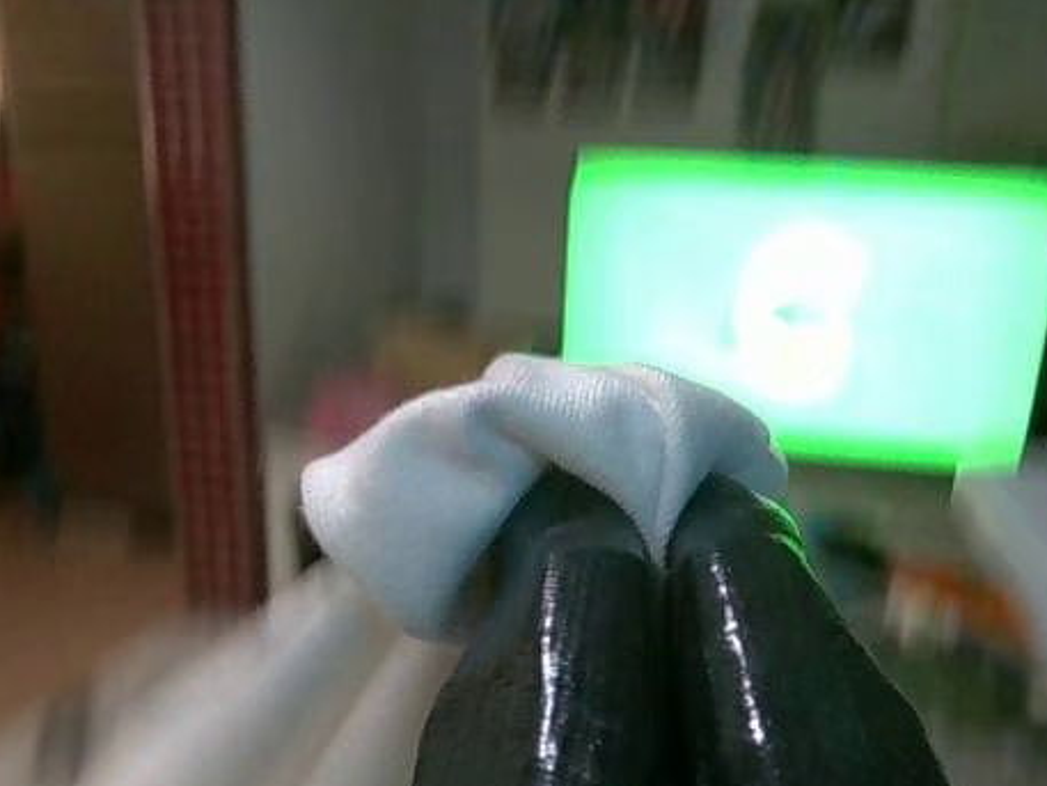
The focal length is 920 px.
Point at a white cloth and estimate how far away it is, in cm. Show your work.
Pixel: (408, 505)
Edge pixels: (350, 570), (716, 391)
Apparent size = √((716 - 350)² + (570 - 391)²) = 407 px
Actual size ≈ 4.3 cm
Distance from the camera = focal length × actual size / apparent size = 920 × 4.3 / 407 = 9.7 cm
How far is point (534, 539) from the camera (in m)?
0.079
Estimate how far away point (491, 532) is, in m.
0.091
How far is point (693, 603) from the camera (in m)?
0.070
